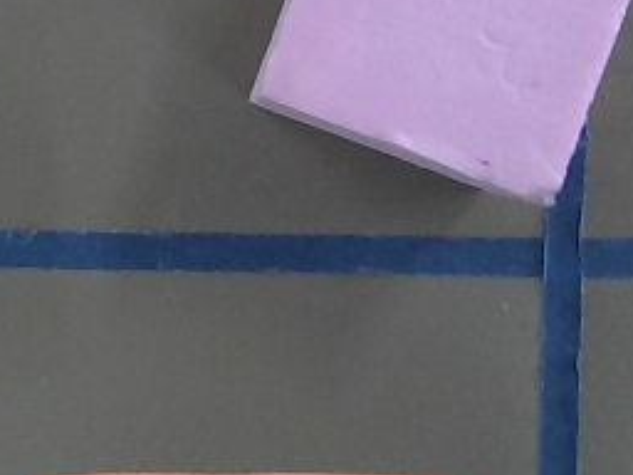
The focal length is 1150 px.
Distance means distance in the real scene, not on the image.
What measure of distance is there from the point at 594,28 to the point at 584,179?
0.070 m

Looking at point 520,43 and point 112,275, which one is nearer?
point 520,43

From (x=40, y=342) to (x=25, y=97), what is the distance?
61 mm

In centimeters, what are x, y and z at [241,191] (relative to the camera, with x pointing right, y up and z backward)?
(-1.9, 1.1, -28.5)

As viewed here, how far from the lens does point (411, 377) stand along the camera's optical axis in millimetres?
292

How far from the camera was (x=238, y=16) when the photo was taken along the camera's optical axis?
28.1cm

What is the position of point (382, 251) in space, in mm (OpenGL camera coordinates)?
(16, -3, -289)

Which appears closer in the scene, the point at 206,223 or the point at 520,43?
the point at 520,43

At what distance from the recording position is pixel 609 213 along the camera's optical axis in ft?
0.961

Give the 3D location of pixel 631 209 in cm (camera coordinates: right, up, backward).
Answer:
(7.7, 0.7, -29.3)

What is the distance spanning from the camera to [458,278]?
29.1 cm

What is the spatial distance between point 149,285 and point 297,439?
0.175 feet

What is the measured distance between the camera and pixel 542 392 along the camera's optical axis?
295mm

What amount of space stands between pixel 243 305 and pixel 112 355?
35 millimetres

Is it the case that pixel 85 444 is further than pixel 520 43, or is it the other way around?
pixel 85 444

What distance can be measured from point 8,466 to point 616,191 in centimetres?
16.6

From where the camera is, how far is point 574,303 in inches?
11.58

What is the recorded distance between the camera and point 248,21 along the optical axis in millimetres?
281

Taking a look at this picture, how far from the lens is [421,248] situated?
0.950 ft

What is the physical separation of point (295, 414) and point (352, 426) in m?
0.014

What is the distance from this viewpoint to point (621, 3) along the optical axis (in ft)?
0.749
